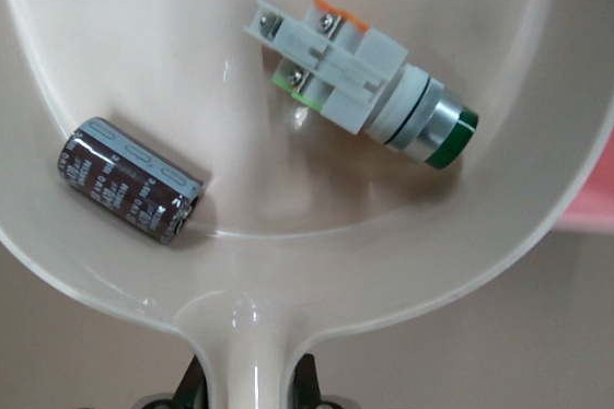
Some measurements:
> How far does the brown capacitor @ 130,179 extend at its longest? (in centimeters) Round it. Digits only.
6
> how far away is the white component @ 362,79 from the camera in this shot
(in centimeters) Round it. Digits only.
18
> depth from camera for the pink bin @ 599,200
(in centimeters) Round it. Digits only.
25
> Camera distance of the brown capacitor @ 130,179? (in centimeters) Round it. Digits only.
19
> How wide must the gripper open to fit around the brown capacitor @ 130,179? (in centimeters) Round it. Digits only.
3
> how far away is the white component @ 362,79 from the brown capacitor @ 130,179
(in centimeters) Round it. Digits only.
11
